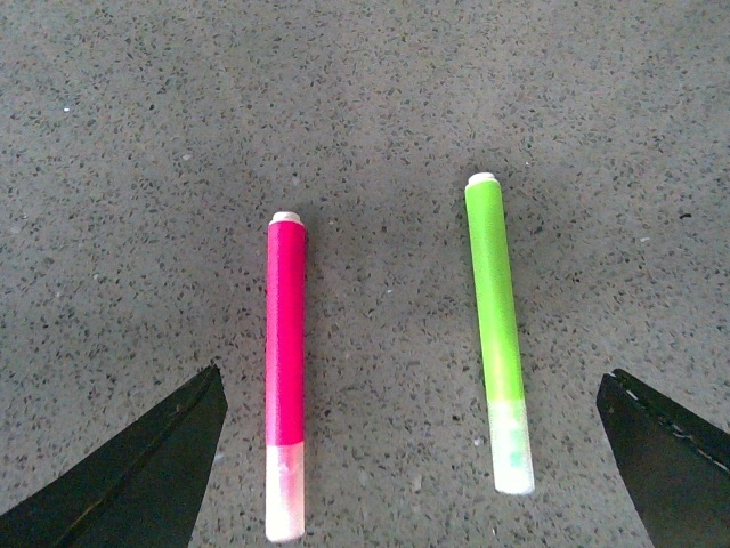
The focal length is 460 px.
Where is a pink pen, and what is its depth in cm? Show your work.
Pixel: (286, 365)
Edges: (266, 376), (303, 376)
Size in pixels = 303 - 266 = 37 px
Physical size ≈ 1.5 cm
Distance from the camera = focal length * physical size / size in pixels = 460 * 1.5 / 37 = 18.6 cm
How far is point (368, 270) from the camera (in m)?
0.199
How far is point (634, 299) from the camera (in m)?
0.192
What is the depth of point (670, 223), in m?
0.199
